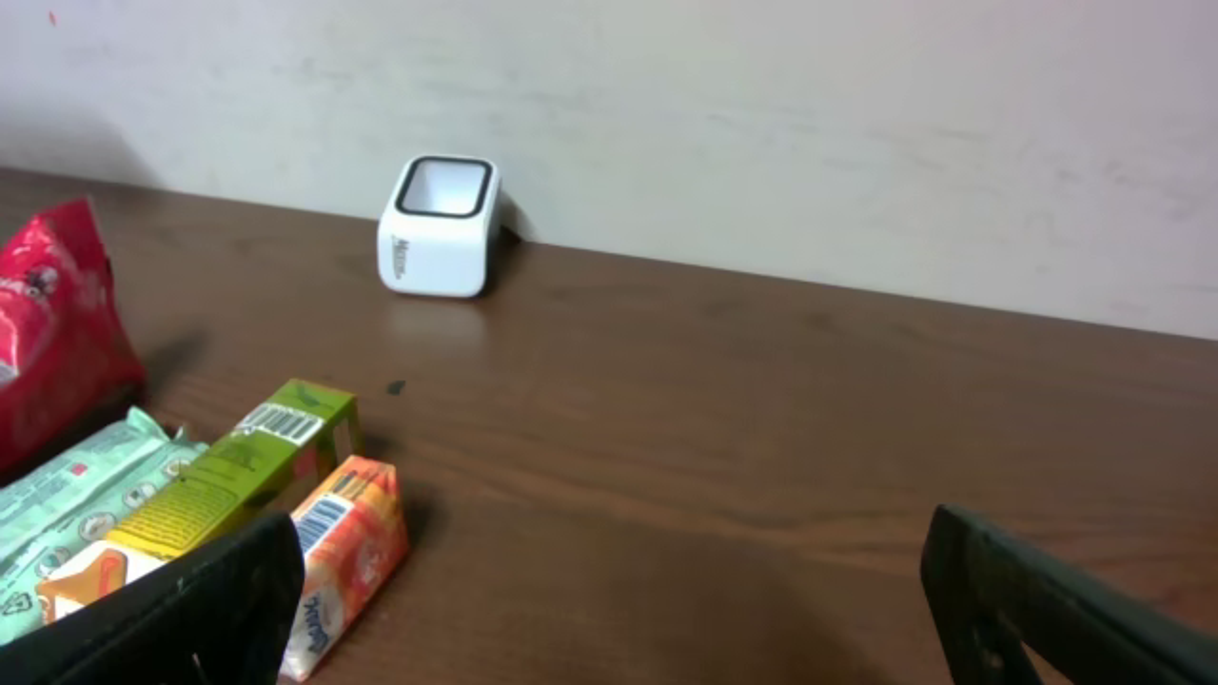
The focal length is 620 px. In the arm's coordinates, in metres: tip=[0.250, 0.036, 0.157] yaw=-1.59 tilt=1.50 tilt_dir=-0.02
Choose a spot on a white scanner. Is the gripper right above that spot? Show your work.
White scanner: pixel (438, 229)
Spot straight below the gripper: below the image
Offset right in the image ≈ -0.128 m
Offset up in the image ≈ 0.400 m
Image right, in the arm's axes = (cos(yaw), sin(yaw)) = (cos(-1.59), sin(-1.59)) = (-0.019, -1.000)
Image up, in the arm's axes = (-sin(yaw), cos(yaw)) = (1.000, -0.019)
Move = offset right × image right + offset up × image up = -0.128 × (-0.019, -1.000) + 0.400 × (1.000, -0.019) = (0.402, 0.120) m
New position = tip + move = (0.250, 0.036) + (0.402, 0.120) = (0.652, 0.156) m
Distance to move = √(0.402² + 0.120²) = 0.420 m
Lined up (within 0.02 m)? 0.420 ≥ 0.02, so no
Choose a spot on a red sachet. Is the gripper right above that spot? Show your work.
Red sachet: pixel (69, 364)
Spot straight below the gripper: below the image
Offset right in the image ≈ -0.273 m
Offset up in the image ≈ 0.203 m
Image right, in the arm's axes = (cos(yaw), sin(yaw)) = (cos(-1.59), sin(-1.59)) = (-0.019, -1.000)
Image up, in the arm's axes = (-sin(yaw), cos(yaw)) = (1.000, -0.019)
Move = offset right × image right + offset up × image up = -0.273 × (-0.019, -1.000) + 0.203 × (1.000, -0.019) = (0.208, 0.269) m
New position = tip + move = (0.250, 0.036) + (0.208, 0.269) = (0.458, 0.305) m
Distance to move = √(0.208² + 0.269²) = 0.340 m
Lined up (within 0.02 m)? 0.340 ≥ 0.02, so no
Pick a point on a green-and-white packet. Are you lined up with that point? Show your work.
Green-and-white packet: pixel (86, 488)
Spot straight below the gripper: below the image
Offset right in the image ≈ -0.220 m
Offset up in the image ≈ 0.134 m
Image right, in the arm's axes = (cos(yaw), sin(yaw)) = (cos(-1.59), sin(-1.59)) = (-0.019, -1.000)
Image up, in the arm's axes = (-sin(yaw), cos(yaw)) = (1.000, -0.019)
Move = offset right × image right + offset up × image up = -0.220 × (-0.019, -1.000) + 0.134 × (1.000, -0.019) = (0.138, 0.217) m
New position = tip + move = (0.250, 0.036) + (0.138, 0.217) = (0.388, 0.253) m
Distance to move = √(0.138² + 0.217²) = 0.257 m
Lined up (within 0.02 m)? 0.257 ≥ 0.02, so no
